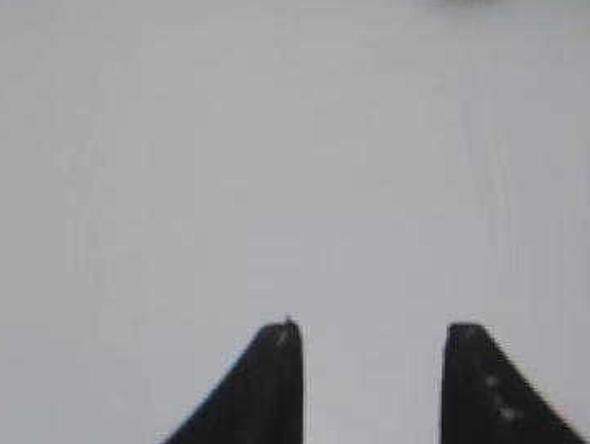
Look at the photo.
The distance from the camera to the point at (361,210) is 43.0 centimetres.
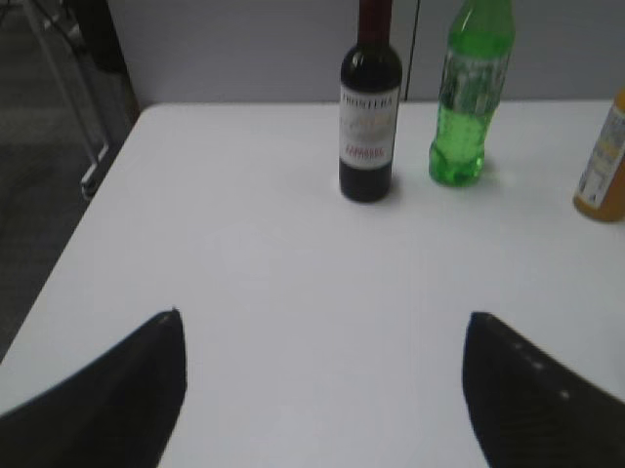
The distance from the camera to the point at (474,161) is 57.1 centimetres.
